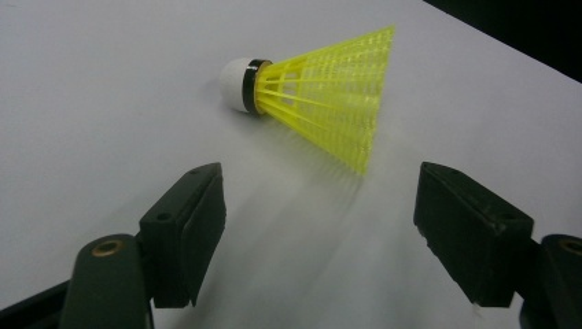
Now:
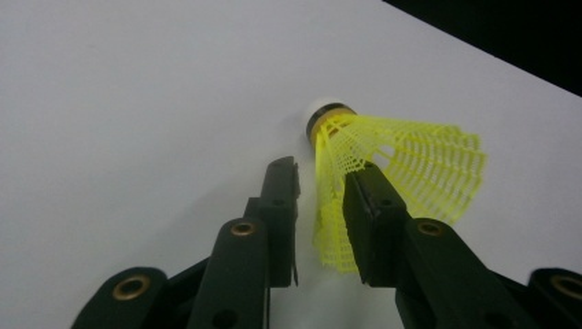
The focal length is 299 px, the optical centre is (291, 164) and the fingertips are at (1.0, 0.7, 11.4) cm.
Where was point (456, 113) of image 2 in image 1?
[400, 70]
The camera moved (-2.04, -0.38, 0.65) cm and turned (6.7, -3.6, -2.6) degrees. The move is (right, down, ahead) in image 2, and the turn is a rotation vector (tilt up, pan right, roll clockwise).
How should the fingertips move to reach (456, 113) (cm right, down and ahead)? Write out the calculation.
Same point in image 1: (400, 70)
Lens distortion: small
Without the rotation = (400, 70) rotated by (-6.7, 3.6, 2.6) degrees = (422, 111)
Shift in x = 422 - 456 = -34 px
Pixels from centre = 422 - 291 = 131 px
Depth = (focal length * move right - pixels from centre * move ahead) / shift = (299 * (-2.04) - 131 * 0.65) / (-34) = (-609.96 - 85.15) / (-34) = -695.11 / (-34) = 20.4 cm
Right of the camera = (x - centre x) * depth / focal length = (456 - 291) * 20.4 / 299 = 11.3 cm
Down from the camera = (y - centre y) * depth / focal length = (113 - 164) * 20.4 / 299 = -3.5 cm
From the fingertips = (right, down, depth) - fingertips = (11.3, -3.5, 20.4) - (1.0, 0.7, 11.4) = (10.3, -4.2, 9.0) cm
Between the fingers? no
